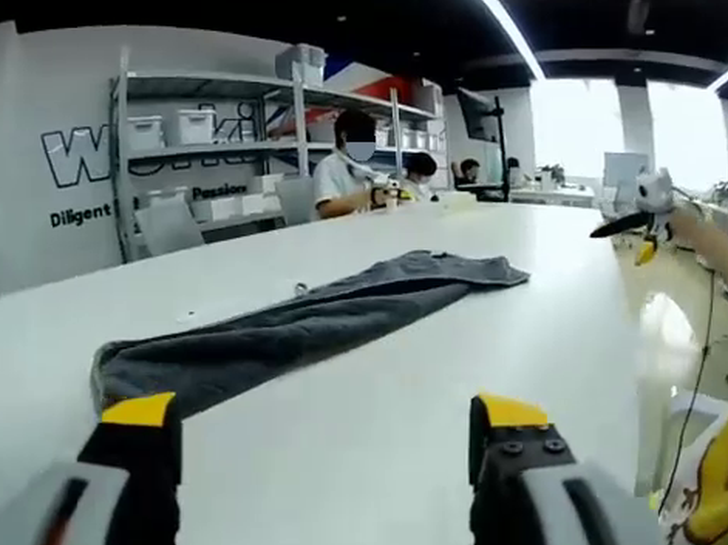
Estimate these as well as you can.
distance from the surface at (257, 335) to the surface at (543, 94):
7.2 m
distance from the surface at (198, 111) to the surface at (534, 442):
2.4 m
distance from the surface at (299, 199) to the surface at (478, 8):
3.5 m
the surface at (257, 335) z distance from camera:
0.3 m
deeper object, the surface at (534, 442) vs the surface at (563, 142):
The surface at (563, 142)
